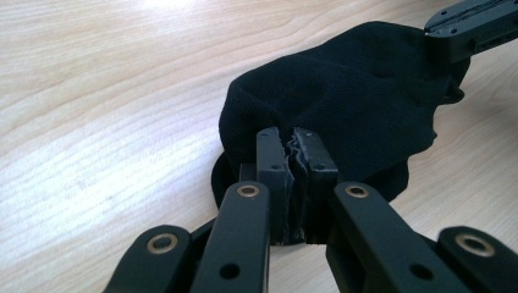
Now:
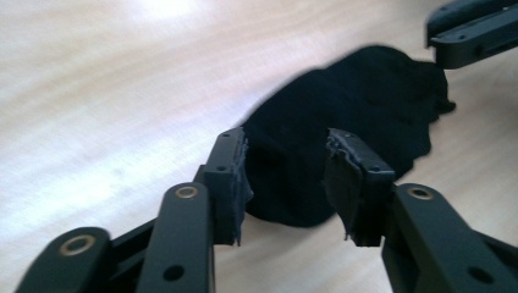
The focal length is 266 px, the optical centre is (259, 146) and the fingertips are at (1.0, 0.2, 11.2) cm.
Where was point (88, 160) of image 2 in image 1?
[80, 186]
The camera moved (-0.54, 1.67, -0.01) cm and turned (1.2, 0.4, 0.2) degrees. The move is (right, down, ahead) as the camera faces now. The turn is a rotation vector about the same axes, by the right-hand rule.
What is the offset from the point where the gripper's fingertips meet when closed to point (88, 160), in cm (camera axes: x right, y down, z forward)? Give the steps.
Match in image 1: (80, 186)
Lens distortion: small
With the camera's turn undone = (80, 186) rotated by (-1.2, -0.4, -0.2) degrees = (77, 193)
Parallax in y = 193 − 160 = 33 px
Pixels from centre = 193 − 146 = 47 px
Depth = (focal length × move down − pixels from centre × move ahead) / parallax = (266 × 1.67 − 47 × (-0.01)) / 33 = (444.22 − (-0.47)) / 33 = 444.69 / 33 = 13.5 cm
Right of the camera = (x − centre x) × depth / focal length = (88 − 259) × 13.5 / 266 = -8.7 cm
Down from the camera = (y − centre y) × depth / focal length = (160 − 146) × 13.5 / 266 = 0.7 cm
From the fingertips = (right, down, depth) − fingertips = (-8.7, 0.7, 13.5) − (1.0, 0.2, 11.2) = (-9.7, 0.5, 2.3) cm
Between the fingers? no
